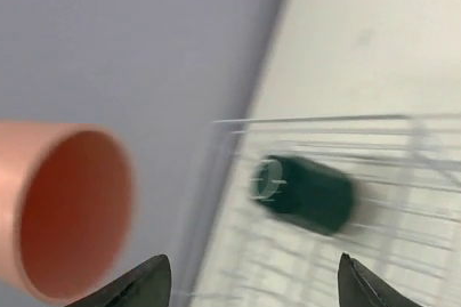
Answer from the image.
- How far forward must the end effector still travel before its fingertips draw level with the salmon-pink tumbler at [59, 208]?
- 8.1 centimetres
